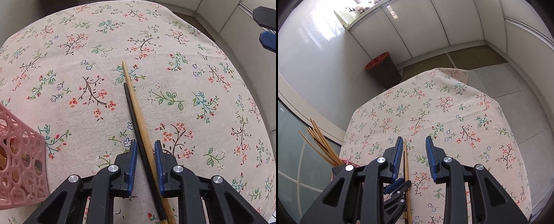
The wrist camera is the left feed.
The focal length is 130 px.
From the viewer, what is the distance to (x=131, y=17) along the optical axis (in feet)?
0.726

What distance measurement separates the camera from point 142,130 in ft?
0.423

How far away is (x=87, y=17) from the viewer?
0.204 metres

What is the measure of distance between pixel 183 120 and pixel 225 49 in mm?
876

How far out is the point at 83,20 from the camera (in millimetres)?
199

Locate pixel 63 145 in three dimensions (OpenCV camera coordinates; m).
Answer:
(-0.078, 0.034, 0.115)

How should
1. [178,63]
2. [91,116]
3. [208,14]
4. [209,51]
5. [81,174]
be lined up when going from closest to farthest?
1. [81,174]
2. [91,116]
3. [178,63]
4. [209,51]
5. [208,14]

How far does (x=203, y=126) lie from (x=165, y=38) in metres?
0.173

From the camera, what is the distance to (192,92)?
6.49 inches

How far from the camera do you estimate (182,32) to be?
0.773ft

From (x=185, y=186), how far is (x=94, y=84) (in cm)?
14.0

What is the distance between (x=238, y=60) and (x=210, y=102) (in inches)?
28.95

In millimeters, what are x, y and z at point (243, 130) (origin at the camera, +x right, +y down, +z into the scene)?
(165, 30, 153)

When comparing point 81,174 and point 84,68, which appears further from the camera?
point 84,68

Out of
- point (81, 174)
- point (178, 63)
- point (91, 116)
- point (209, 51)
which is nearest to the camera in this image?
point (81, 174)

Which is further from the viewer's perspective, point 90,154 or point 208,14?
point 208,14

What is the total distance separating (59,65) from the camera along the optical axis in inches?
6.04

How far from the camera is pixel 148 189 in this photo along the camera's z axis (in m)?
0.110

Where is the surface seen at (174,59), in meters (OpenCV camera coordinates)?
(0.057, -0.084, 0.187)

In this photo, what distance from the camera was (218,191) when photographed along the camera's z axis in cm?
4.9

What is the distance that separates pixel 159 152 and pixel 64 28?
0.273 metres

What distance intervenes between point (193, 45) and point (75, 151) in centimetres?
26.9

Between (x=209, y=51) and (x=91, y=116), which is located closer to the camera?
(x=91, y=116)
